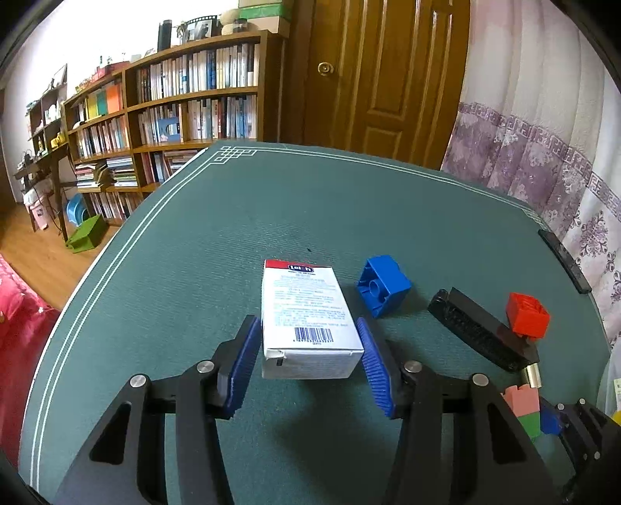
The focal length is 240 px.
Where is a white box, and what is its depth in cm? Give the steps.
Position in the image: (307, 323)
Edge pixels: (261, 319), (353, 319)
Span in pixels = 353 − 261 = 92 px
Physical span ≈ 4.5 cm
Distance from the camera = focal length × physical span ÷ span in pixels = 240 × 4.5 ÷ 92 = 11.7 cm
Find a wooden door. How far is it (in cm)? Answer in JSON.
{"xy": [380, 77], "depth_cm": 82.9}
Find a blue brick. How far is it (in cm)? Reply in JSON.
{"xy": [382, 286], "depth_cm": 15.5}
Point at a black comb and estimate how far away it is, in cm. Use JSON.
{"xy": [482, 330], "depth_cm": 13.5}
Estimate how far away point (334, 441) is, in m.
0.105
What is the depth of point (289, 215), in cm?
25.1
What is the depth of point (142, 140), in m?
0.991
